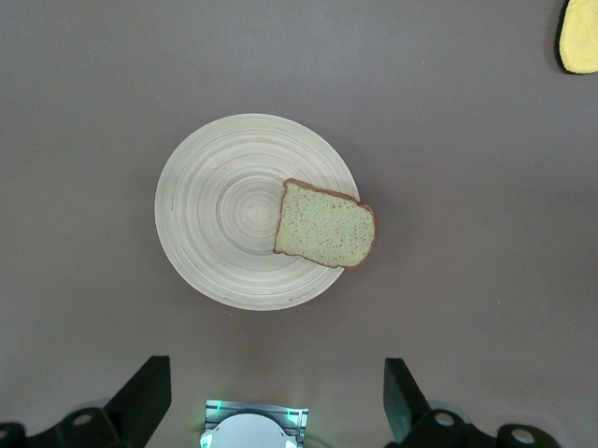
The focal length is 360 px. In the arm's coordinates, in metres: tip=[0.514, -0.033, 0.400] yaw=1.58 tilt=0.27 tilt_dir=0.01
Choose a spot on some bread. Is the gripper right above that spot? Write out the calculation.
Bread: at (327, 228)
Going straight down, the gripper lands at: (294, 179)
Offset right in the picture: about 0.046 m
Offset up in the picture: about -0.066 m
Picture right, in the arm's axes = (cos(yaw), sin(yaw)) = (cos(1.58), sin(1.58)) = (-0.009, 1.000)
Picture up, in the arm's axes = (-sin(yaw), cos(yaw)) = (-1.000, -0.009)
Move = offset right * picture right + offset up * picture up = 0.046 * (-0.009, 1.000) + (-0.066) * (-1.000, -0.009) = (0.066, 0.047) m
New position = tip + move = (0.514, -0.033) + (0.066, 0.047) = (0.580, 0.014) m
Distance to move = sqrt(0.066^2 + 0.047^2) = 0.081 m
Lined up (within 0.02 m)? 0.081 >= 0.02, so no
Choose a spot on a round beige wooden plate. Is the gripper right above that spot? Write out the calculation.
Round beige wooden plate: at (219, 195)
Going straight down, the gripper lands at: (294, 179)
Offset right in the picture: about -0.114 m
Offset up in the picture: about -0.025 m
Picture right, in the arm's axes = (cos(yaw), sin(yaw)) = (cos(1.58), sin(1.58)) = (-0.009, 1.000)
Picture up, in the arm's axes = (-sin(yaw), cos(yaw)) = (-1.000, -0.009)
Move = offset right * picture right + offset up * picture up = -0.114 * (-0.009, 1.000) + (-0.025) * (-1.000, -0.009) = (0.026, -0.114) m
New position = tip + move = (0.514, -0.033) + (0.026, -0.114) = (0.540, -0.147) m
Distance to move = sqrt(0.026^2 + (-0.114)^2) = 0.117 m
Lined up (within 0.02 m)? 0.117 >= 0.02, so no
